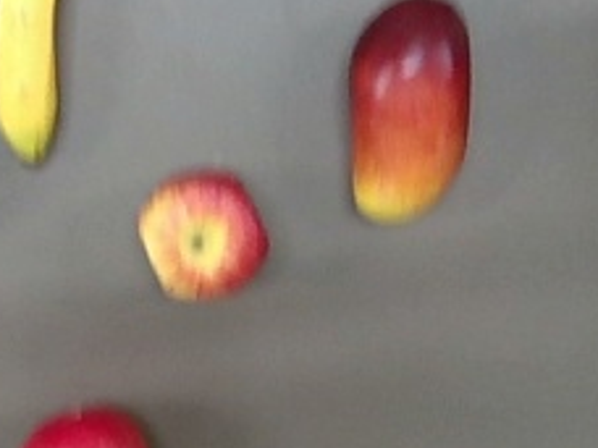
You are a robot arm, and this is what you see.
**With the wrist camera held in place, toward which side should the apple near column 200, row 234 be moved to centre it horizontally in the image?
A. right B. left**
A

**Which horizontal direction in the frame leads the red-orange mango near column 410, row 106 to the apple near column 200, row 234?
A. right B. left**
B

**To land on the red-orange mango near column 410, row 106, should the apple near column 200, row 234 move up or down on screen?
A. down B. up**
B

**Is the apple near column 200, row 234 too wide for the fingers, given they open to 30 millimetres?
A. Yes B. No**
A

